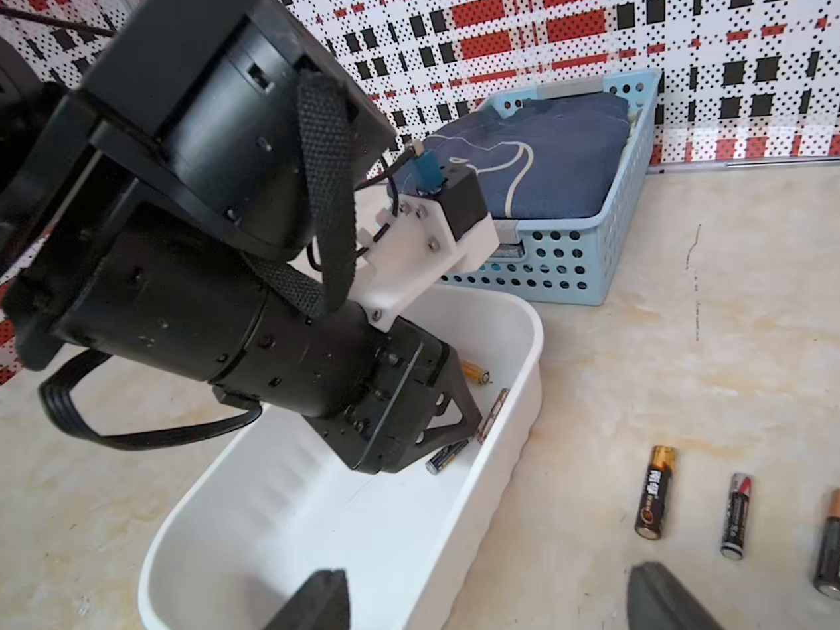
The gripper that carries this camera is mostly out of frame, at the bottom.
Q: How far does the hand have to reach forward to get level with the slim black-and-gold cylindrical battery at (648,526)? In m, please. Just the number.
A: 0.112
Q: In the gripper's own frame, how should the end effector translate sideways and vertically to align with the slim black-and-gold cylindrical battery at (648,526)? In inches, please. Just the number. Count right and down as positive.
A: (3.4, 3.9)
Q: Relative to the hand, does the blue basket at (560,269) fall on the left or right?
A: right
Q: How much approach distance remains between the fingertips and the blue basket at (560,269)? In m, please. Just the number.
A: 0.291
